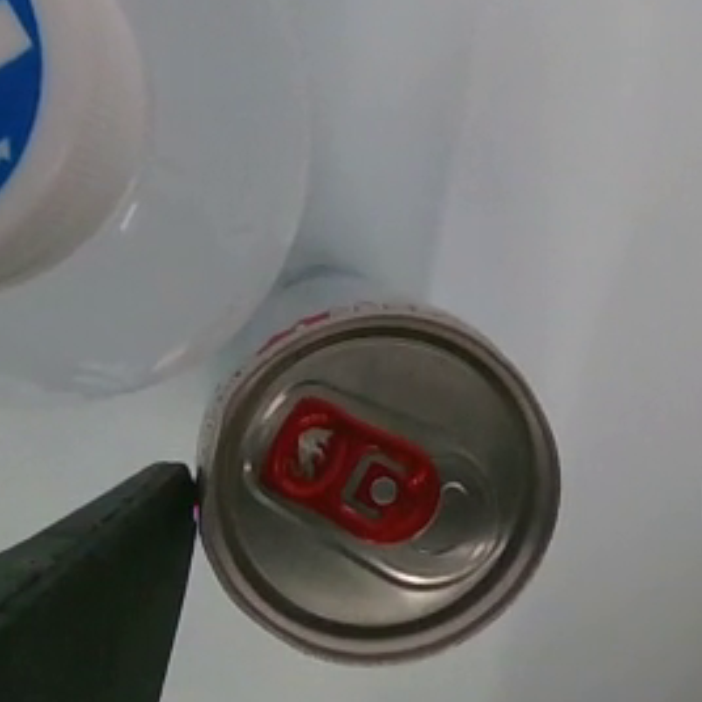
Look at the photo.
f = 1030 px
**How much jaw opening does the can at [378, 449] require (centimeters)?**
5.3 centimeters

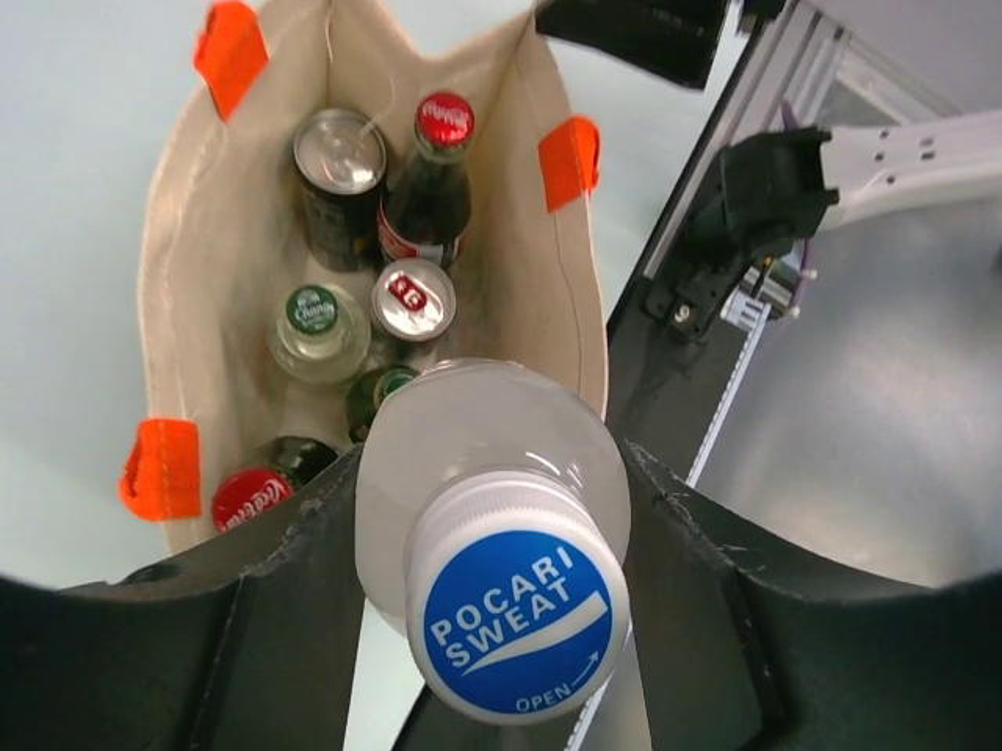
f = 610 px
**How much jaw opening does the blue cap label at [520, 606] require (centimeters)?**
2.7 centimeters

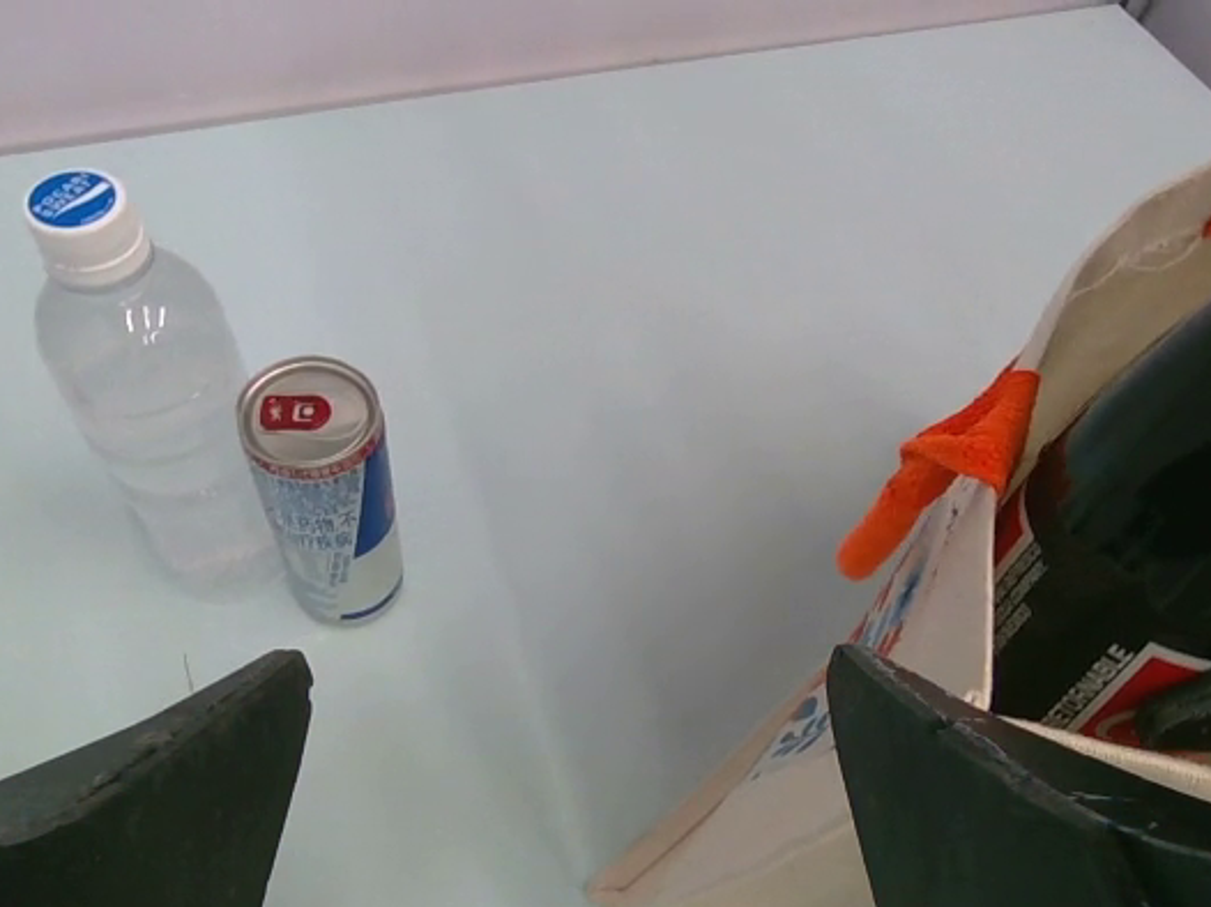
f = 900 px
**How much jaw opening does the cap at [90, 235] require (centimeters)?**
2.9 centimeters

